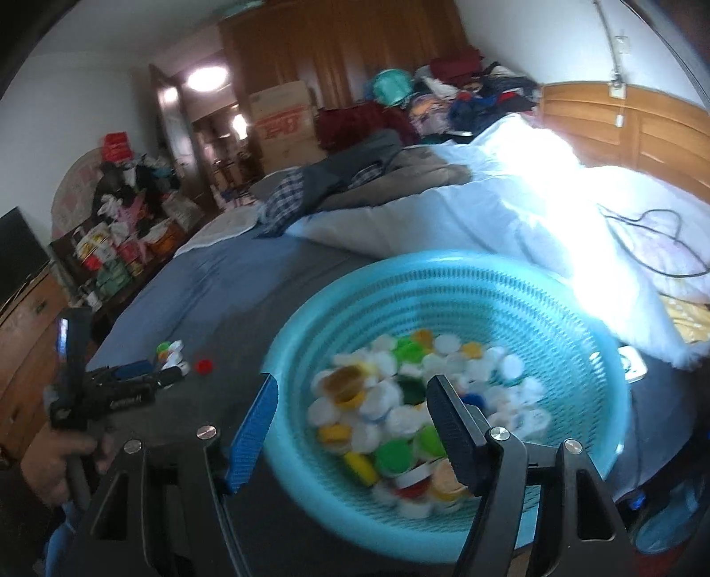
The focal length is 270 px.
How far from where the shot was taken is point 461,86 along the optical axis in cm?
121.3

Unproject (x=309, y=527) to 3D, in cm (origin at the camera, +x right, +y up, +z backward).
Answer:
(-4.0, -21.4, -20.0)

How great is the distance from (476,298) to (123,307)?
5.283 ft

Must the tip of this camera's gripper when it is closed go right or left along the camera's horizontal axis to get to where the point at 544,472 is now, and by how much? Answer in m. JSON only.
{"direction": "right", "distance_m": 0.058}

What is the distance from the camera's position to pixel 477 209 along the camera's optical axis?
51.0 cm

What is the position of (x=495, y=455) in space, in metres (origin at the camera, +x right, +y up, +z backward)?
(0.042, -0.043, -0.063)

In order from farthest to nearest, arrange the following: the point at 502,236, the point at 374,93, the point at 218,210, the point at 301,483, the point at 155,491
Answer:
the point at 218,210 → the point at 374,93 → the point at 502,236 → the point at 301,483 → the point at 155,491

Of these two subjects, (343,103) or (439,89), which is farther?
(343,103)

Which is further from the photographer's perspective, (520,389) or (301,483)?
(520,389)

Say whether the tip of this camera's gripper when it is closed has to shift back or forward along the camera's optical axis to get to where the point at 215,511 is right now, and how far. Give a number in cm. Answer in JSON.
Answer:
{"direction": "back", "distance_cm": 8.6}

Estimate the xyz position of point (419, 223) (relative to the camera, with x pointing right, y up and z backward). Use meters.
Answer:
(0.162, 0.194, -0.600)

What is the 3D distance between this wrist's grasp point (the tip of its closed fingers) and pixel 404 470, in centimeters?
12.9

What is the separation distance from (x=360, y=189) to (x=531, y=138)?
87.7 cm

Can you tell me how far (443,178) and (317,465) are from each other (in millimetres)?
849

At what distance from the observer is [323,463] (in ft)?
0.718

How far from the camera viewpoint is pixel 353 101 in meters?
1.664

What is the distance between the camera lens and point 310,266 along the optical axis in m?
0.643

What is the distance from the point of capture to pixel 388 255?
1.941 ft

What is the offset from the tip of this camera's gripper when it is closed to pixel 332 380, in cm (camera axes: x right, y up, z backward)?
(-1.8, -3.8, -14.0)

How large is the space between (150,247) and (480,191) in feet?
6.055

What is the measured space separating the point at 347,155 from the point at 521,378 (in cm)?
97.8

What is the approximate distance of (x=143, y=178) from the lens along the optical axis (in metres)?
1.424

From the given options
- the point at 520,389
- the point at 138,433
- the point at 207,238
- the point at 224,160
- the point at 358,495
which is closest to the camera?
the point at 358,495

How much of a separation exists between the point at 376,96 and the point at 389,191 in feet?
4.092

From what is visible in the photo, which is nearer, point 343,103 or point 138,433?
point 138,433

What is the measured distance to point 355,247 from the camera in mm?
656

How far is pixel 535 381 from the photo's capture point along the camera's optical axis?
0.260 m
